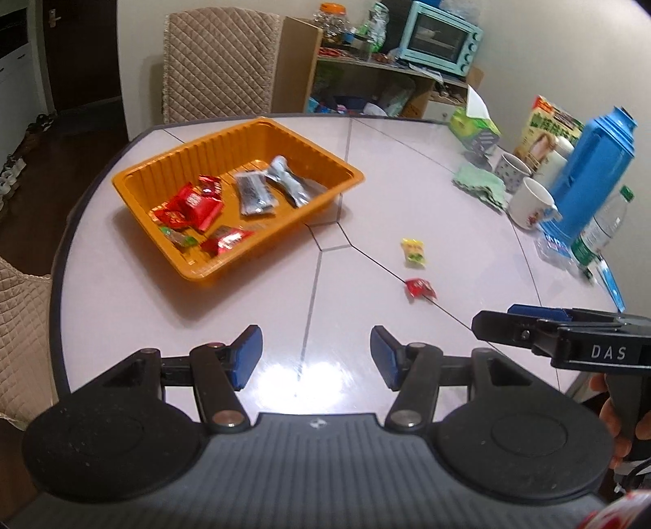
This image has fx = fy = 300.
From the lens, the toaster oven located at [441, 39] is about 1054 millimeters away.
From the camera's viewpoint, the closer of the spot at pixel [501, 90] and the green cloth located at [480, 183] is the green cloth located at [480, 183].
Of the pair the snack box located at [549, 121] and the orange tray located at [134, 179], the one farther out is the snack box.
The distance between the camera and the tissue box located at [474, 126] comes out to 679 millimeters.
The red candy located at [420, 288] sits 361 millimeters from the camera.
